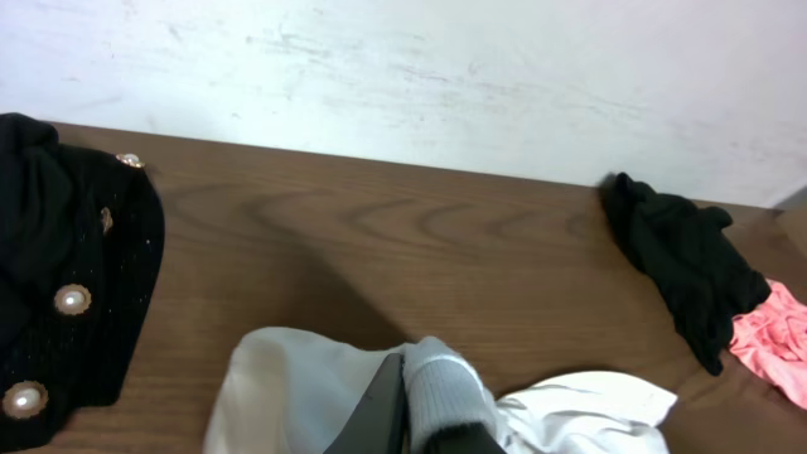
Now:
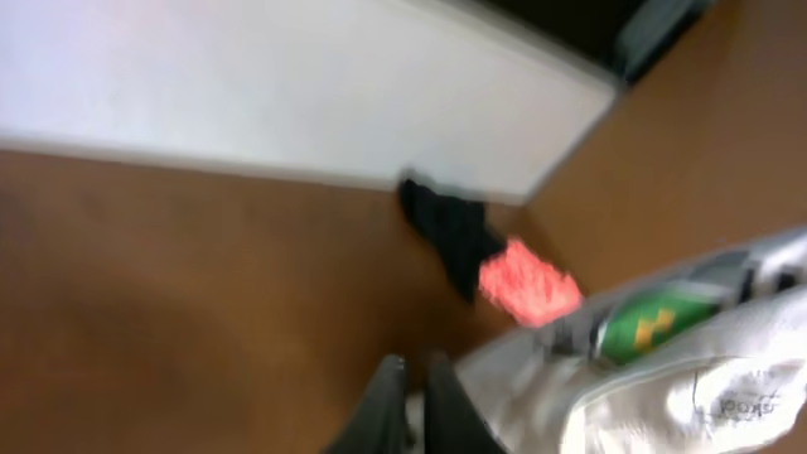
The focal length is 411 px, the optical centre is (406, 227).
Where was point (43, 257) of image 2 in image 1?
[203, 283]
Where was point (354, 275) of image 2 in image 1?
[552, 322]
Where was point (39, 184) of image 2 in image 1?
[207, 192]
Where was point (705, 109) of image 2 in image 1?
out of view
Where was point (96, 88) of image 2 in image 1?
[265, 79]
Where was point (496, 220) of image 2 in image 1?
[735, 243]
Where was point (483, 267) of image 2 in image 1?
[736, 324]
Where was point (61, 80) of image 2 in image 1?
[230, 71]
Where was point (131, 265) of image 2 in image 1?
[291, 297]
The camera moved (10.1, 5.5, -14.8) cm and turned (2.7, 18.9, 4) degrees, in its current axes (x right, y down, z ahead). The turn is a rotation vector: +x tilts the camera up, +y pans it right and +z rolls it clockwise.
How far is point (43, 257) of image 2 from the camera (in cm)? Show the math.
In image 1: (203, 283)
Lens distortion: small
With the camera's turn undone = (203, 283) rotated by (-2.7, -18.9, -4) degrees = (-4, 345)
Parallax in y = 345 − 257 = 88 px
Pixels from centre = 345 − 227 = 118 px
Depth = (focal length × move down − pixels from centre × move ahead) / parallax = (411 × 5.5 − 118 × (-14.8)) / 88 = (2260.5 − (-1746.4)) / 88 = 4006.9 / 88 = 45.5 cm
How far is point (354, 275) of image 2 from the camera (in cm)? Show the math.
In image 1: (552, 322)
Lens distortion: small
With the camera's turn undone = (552, 322) rotated by (-2.7, -18.9, -4) degrees = (418, 331)
Parallax in x = 418 − 354 = 64 px
Pixels from centre = 418 − 406 = 12 px
Depth = (focal length × move right − pixels from centre × move ahead) / parallax = (411 × 10.1 − 12 × (-14.8)) / 64 = (4151.1 − (-177.6)) / 64 = 4328.7 / 64 = 67.6 cm
